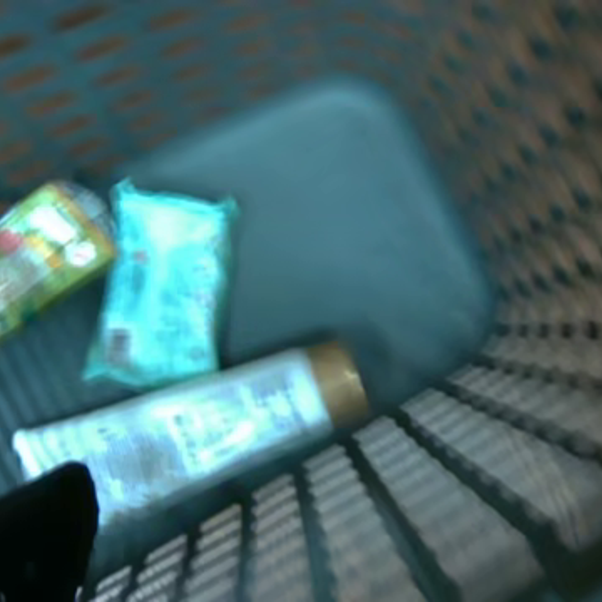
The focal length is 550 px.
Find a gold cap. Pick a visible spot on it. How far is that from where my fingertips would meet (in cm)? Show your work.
Where the fingertips would meet: pixel (361, 495), depth ≈ 9.5 cm
Gold cap: pixel (336, 375), depth ≈ 32.9 cm
Forward = object depth - fingertip depth = 32.9 - 9.5 = 23.4 cm
Right of the fingertips ≈ -1.7 cm
Down from the fingertips ≈ 1.0 cm
Straight-line distance = sqrt(forward^2 + right^2 + down^2) = sqrt(23.4^2 + (-1.7)^2 + 1.0^2) = 23.5 cm
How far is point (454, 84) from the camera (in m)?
0.31
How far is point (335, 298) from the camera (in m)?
0.38
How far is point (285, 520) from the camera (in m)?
0.28
